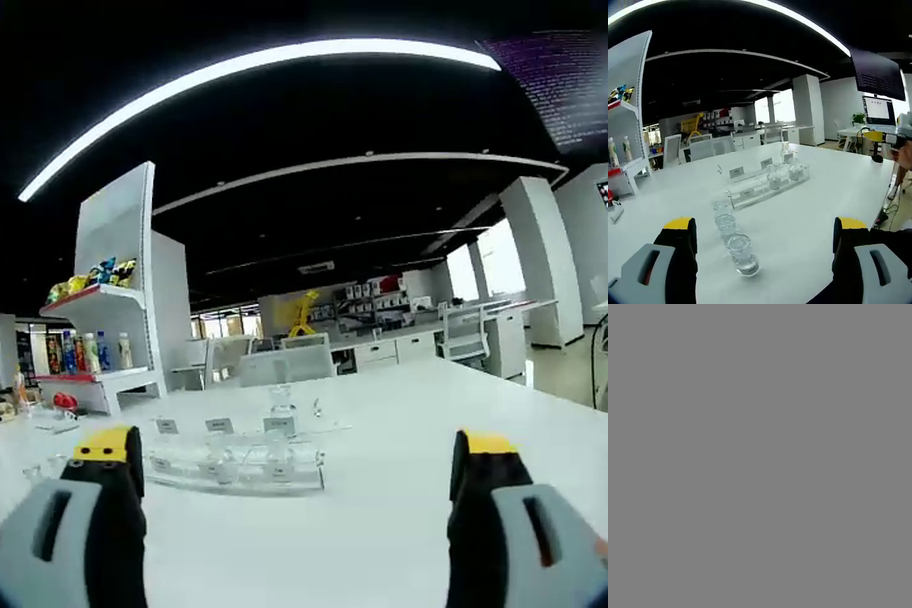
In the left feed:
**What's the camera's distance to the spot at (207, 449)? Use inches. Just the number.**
15.1

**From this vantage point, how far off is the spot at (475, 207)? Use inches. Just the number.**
164.4

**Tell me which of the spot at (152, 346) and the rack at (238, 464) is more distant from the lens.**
spot at (152, 346)

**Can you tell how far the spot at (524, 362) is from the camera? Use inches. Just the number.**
87.8

